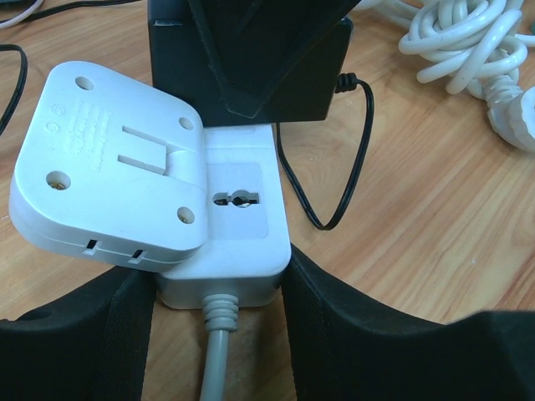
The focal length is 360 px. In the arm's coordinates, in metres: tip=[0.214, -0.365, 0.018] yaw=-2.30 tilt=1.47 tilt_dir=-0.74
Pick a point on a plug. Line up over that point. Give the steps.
Plug: pixel (532, 113)
Going straight down, the gripper lands at: (222, 248)
Gap right in the picture ≈ 0.154 m
Gap up in the picture ≈ 0.073 m
Picture right, in the arm's axes = (cos(yaw), sin(yaw)) = (cos(-2.30), sin(-2.30)) = (-0.666, -0.746)
Picture up, in the arm's axes = (-sin(yaw), cos(yaw)) = (0.746, -0.666)
Move = gap right × picture right + gap up × picture up = 0.154 × (-0.666, -0.746) + 0.073 × (0.746, -0.666) = (-0.048, -0.164) m
Target = tip + move = (0.214, -0.365) + (-0.048, -0.164) = (0.166, -0.529) m
Distance to move = √((-0.048)² + (-0.164)²) = 0.171 m
Lined up to begin with (within 0.02 m)? 0.171 ≥ 0.02, so no
